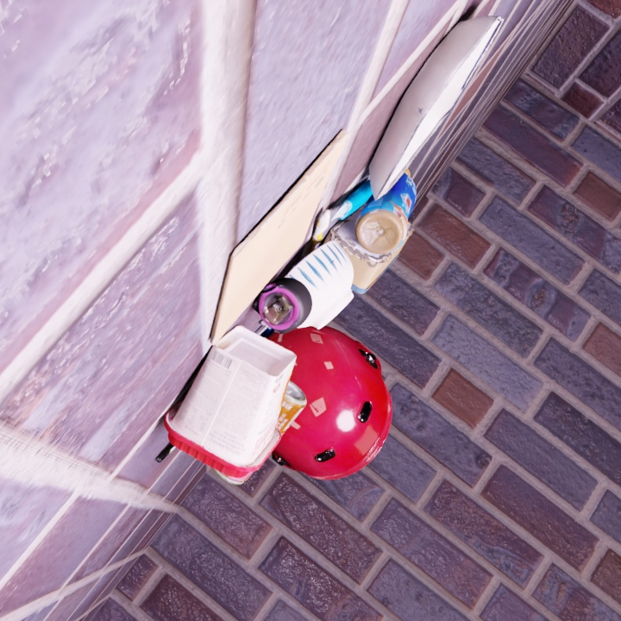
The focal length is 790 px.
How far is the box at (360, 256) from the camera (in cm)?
109.9
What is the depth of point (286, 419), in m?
1.00
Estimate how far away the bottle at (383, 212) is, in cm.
107.6
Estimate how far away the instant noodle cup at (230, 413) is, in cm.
85.1
